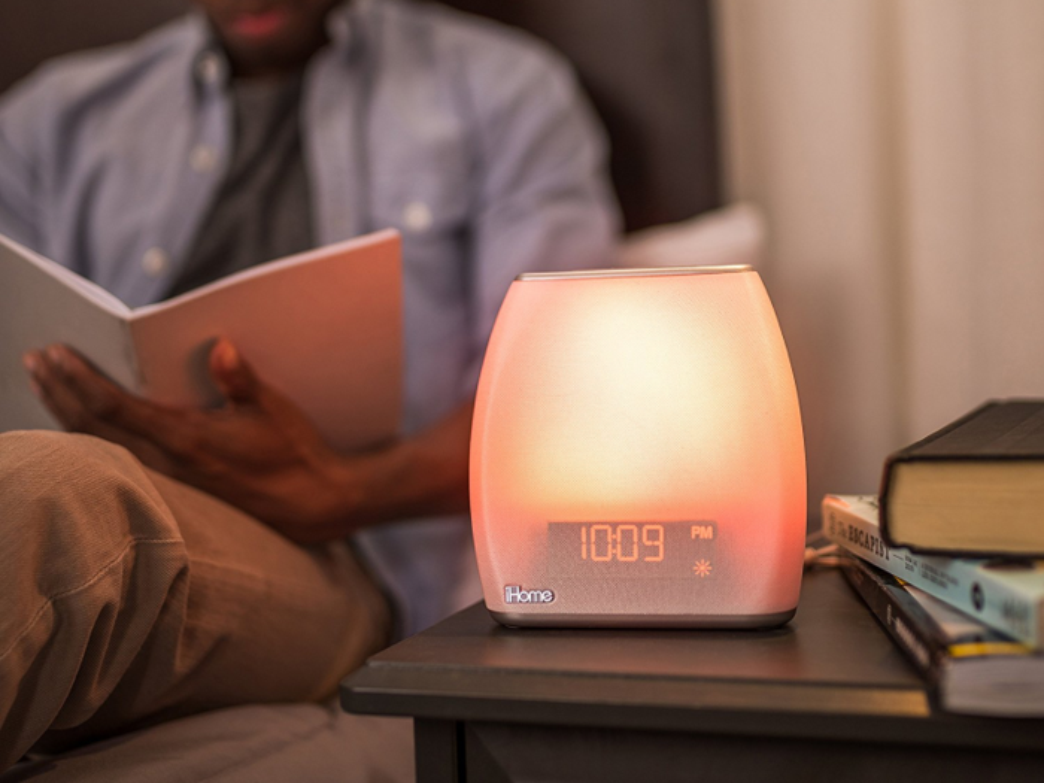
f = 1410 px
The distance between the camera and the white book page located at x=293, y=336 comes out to 0.86 metres.
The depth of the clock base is 0.65 metres.
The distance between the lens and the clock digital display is 0.65 metres.
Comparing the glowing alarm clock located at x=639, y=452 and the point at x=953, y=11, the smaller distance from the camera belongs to the glowing alarm clock located at x=639, y=452.
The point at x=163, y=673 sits 0.75 metres from the camera.
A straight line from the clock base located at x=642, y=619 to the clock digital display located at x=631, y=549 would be 0.03 metres long.
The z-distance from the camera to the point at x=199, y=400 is 0.89 metres.
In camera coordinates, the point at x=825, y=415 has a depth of 1.17 metres.
